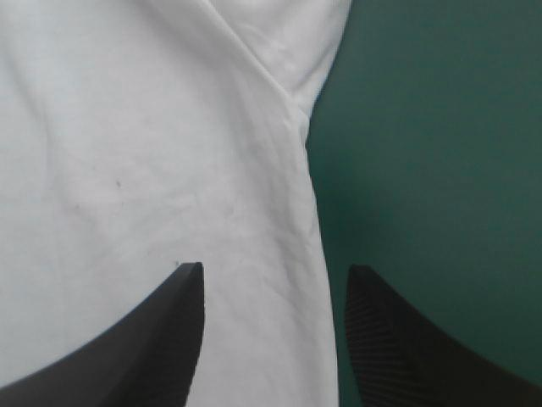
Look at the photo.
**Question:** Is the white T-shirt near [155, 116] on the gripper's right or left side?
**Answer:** Left.

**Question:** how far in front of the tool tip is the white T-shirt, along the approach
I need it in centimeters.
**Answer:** 12.6cm.

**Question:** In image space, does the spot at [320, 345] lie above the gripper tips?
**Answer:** No.

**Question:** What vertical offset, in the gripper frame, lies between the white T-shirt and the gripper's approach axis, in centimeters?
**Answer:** Up: 2.6cm.

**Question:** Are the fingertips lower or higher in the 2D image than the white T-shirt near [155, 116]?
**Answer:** Lower.

